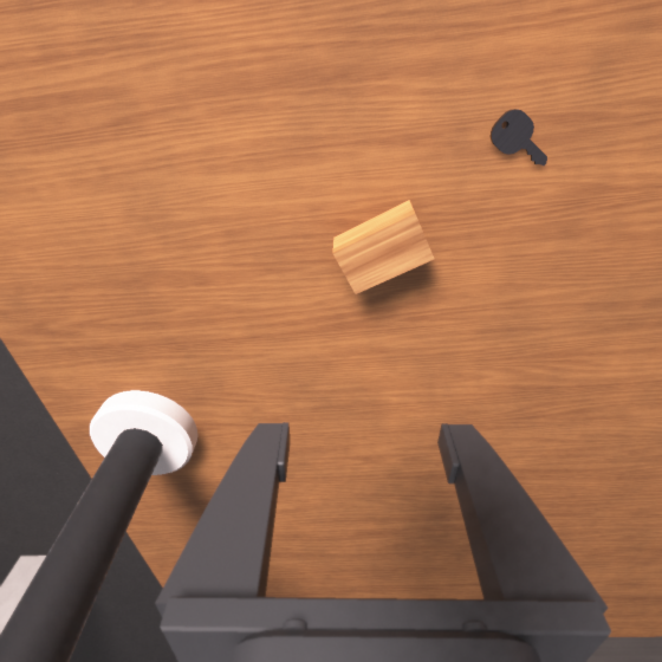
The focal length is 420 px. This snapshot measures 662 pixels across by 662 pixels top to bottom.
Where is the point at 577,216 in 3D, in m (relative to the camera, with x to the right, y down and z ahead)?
(0.159, -0.073, 0.268)

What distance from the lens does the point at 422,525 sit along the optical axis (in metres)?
0.456

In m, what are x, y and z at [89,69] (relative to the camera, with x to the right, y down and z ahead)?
(-0.135, -0.146, 0.232)

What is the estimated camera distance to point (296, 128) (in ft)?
0.803

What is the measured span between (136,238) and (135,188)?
1.35 inches

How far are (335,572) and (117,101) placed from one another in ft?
1.735

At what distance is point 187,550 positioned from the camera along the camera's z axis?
0.312 feet

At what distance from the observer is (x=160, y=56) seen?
0.227 metres

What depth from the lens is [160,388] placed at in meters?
0.359

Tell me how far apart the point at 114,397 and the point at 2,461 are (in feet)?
5.110

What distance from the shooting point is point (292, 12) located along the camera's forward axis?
21.5 cm

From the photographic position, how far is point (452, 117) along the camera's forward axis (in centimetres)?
23.9

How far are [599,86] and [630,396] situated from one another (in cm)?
24.6

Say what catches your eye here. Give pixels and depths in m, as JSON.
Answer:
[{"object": "key", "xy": [517, 135], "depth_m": 0.240}, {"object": "block", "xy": [382, 248], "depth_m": 0.255}]

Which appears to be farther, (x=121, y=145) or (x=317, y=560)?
(x=317, y=560)

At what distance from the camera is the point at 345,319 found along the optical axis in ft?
1.035

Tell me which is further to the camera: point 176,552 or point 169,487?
point 176,552
